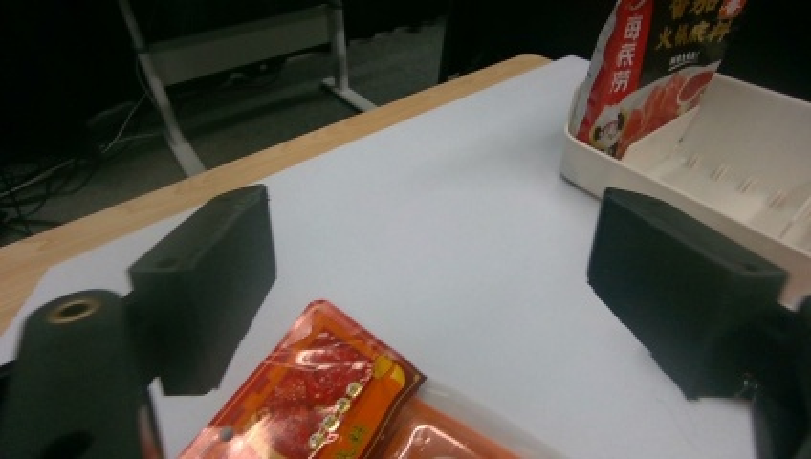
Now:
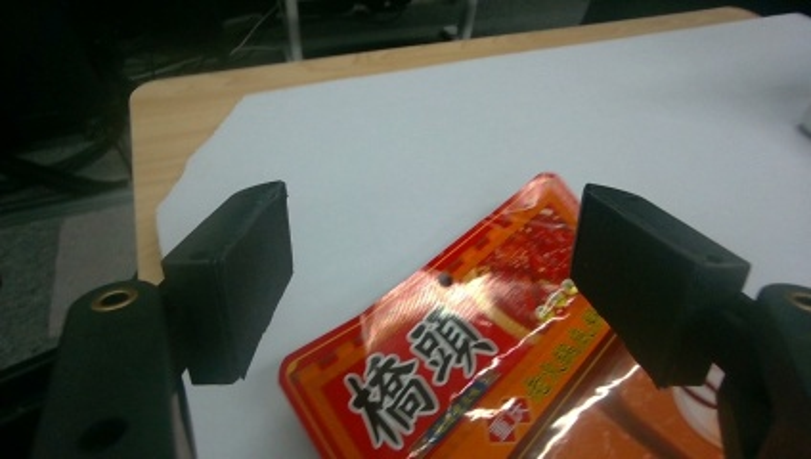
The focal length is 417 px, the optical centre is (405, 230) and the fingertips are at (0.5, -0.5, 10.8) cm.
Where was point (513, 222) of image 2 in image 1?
[292, 355]
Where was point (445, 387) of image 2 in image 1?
out of view
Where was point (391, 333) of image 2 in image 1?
out of view
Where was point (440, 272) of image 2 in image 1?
[222, 428]
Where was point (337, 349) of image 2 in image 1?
out of view
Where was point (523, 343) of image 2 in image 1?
out of view
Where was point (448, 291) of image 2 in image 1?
[229, 445]
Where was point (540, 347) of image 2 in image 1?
out of view
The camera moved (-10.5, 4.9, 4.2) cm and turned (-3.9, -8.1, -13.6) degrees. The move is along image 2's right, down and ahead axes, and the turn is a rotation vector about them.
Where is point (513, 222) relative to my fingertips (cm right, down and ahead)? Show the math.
Same point in image 1: (292, 355)
Lens distortion: small
Corrected for the turn = (292, 355) rotated by (3.9, 8.1, 13.6) degrees = (333, 300)
Shift in x = 333 - 513 = -180 px
Pixels from centre = 333 - 405 = -72 px
Depth = (focal length × move right - pixels from centre × move ahead) / shift = (417 × (-10.5) - (-72) × 4.2) / (-180) = (-4378.5 - (-302.4)) / (-180) = -4076.1 / (-180) = 22.6 cm
Right of the camera = (x - centre x) × depth / focal length = (513 - 405) × 22.6 / 417 = 5.9 cm
Down from the camera = (y - centre y) × depth / focal length = (222 - 230) × 22.6 / 417 = -0.4 cm
Offset = (right, down, depth) - fingertips = (5.9, -0.4, 22.6) - (0.5, -0.5, 10.8) = (5.4, 0.1, 11.8) cm
Would closing now pinch that exact spot? no
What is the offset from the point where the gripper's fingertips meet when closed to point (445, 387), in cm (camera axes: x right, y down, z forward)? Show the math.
Same point in image 1: out of view, so can't triangulate
Depth ≈ 16.7 cm
Right of the camera = (x - centre x) × depth / focal length = (445 - 405) × 16.7 / 417 = 1.6 cm
Down from the camera = (y - centre y) × depth / focal length = (387 - 230) × 16.7 / 417 = 6.3 cm
Offset = (right, down, depth) - fingertips = (1.6, 6.3, 16.7) - (0.5, -0.5, 10.8) = (1.1, 6.8, 5.9) cm
Would closing now pinch that exact spot? no
